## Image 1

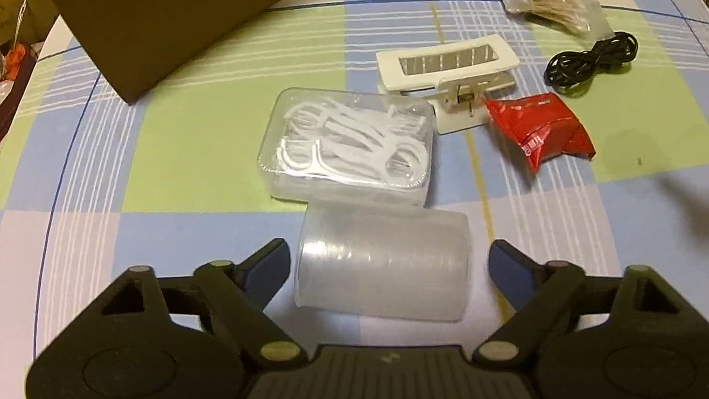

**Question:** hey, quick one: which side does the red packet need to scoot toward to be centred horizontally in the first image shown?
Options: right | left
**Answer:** left

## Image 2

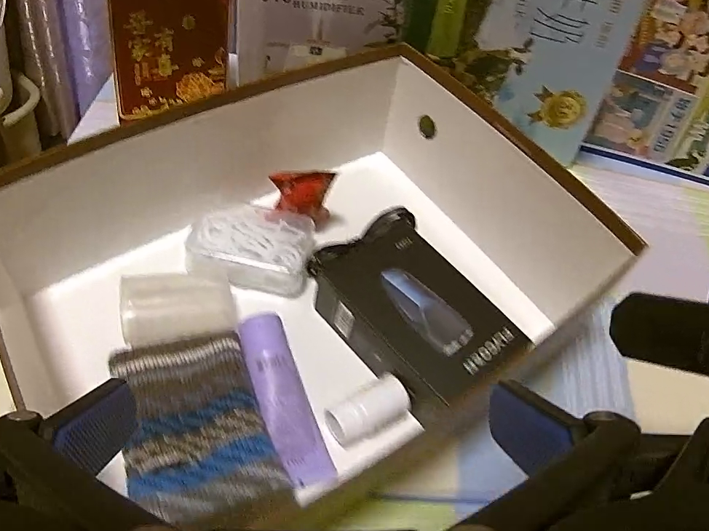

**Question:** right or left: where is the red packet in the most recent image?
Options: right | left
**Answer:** left

